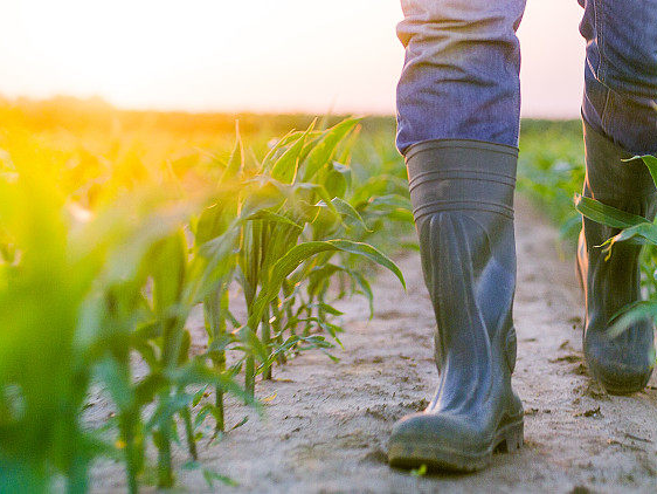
**What is the real-world size of the boot cuff fold at 461,177 at its longest? Answer in inches.**
About 5.3in

**For a two-finger grasp, how wide is the rubber boot at 465,306? Answer in inches.**
About 3.8in

**Actual length of the rubber boot at 465,306, please. Answer in inches.**
About 16.0in

**Give the true size of the boot toe at 438,443 along its longest axis. Answer in inches.**
About 4.5in

